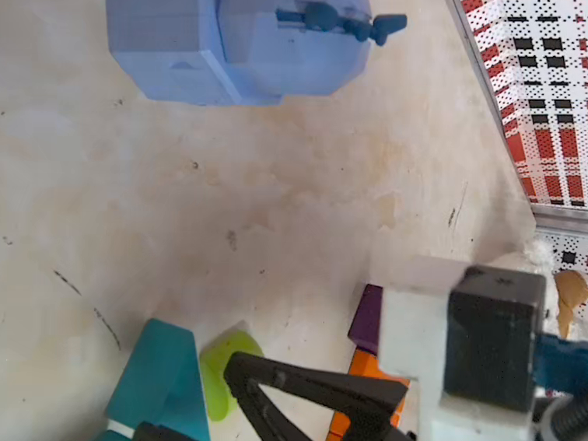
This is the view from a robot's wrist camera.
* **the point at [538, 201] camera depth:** 87.5 cm.
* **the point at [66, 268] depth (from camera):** 22.4 cm.
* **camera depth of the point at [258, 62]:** 18.3 cm.
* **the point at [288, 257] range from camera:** 33.2 cm.
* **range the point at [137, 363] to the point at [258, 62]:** 13.9 cm.
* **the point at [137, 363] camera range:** 24.9 cm.
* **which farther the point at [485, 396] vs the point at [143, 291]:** The point at [143, 291].
